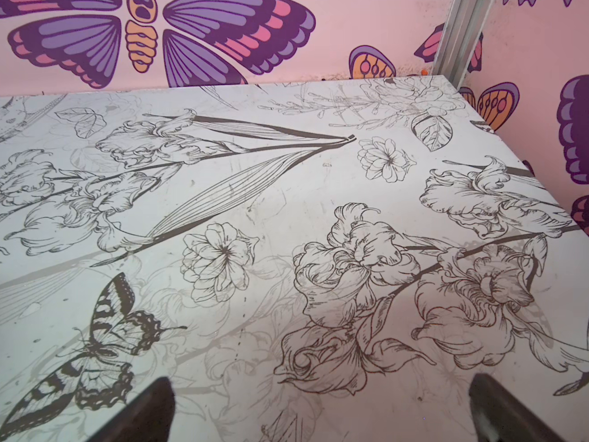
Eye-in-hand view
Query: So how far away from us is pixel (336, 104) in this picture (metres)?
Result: Somewhere near 0.361 meters.
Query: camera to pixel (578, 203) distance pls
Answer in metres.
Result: 0.273 meters, roughly.
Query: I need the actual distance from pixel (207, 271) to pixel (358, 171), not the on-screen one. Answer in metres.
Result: Around 0.159 meters.
